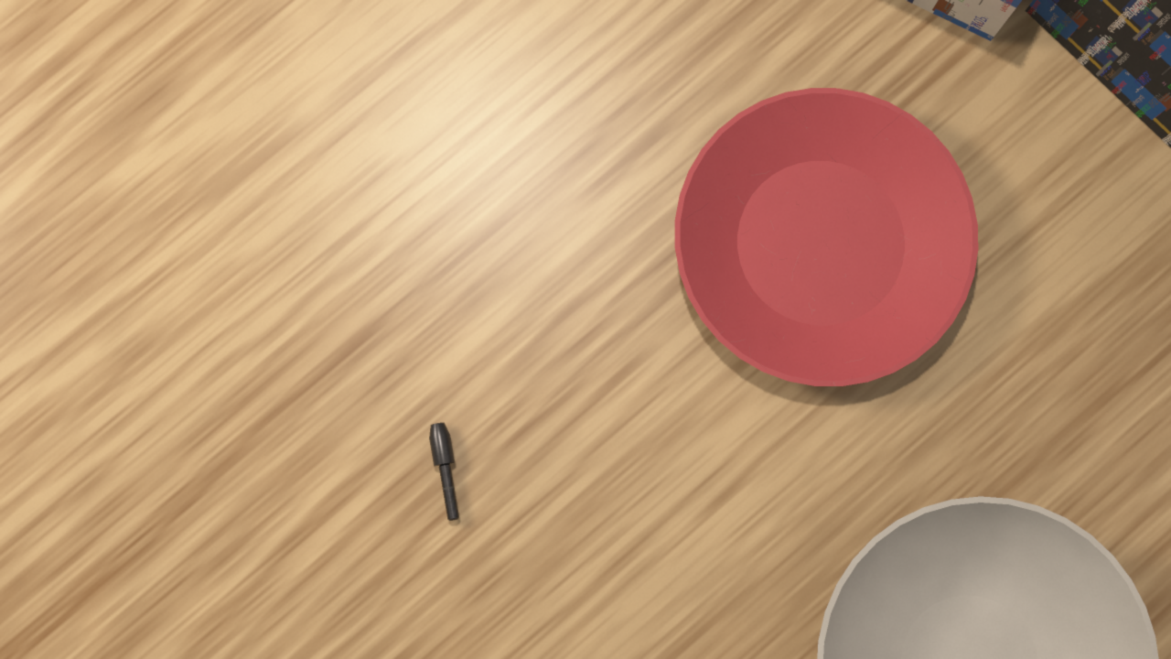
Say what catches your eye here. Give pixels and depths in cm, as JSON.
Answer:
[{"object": "plate", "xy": [826, 237], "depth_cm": 92.6}]

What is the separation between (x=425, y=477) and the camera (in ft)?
2.989

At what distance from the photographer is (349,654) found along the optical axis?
898 mm

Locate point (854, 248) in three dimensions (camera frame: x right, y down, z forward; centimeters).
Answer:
(14.6, -4.4, 92.5)

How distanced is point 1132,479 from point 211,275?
50.6cm

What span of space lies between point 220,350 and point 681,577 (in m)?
0.275

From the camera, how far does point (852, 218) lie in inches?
36.51

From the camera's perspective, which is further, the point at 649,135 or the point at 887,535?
the point at 649,135

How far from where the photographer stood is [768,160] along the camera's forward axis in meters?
0.928

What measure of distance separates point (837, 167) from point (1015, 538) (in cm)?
21.9

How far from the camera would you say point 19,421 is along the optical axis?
91.5 cm

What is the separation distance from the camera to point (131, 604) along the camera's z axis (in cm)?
90.1

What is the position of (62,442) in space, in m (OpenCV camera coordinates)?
(-0.279, 0.060, 0.913)

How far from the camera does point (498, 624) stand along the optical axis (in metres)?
0.900

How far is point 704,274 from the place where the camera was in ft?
2.985

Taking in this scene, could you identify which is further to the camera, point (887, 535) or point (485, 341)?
point (485, 341)

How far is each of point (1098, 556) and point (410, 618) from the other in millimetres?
355
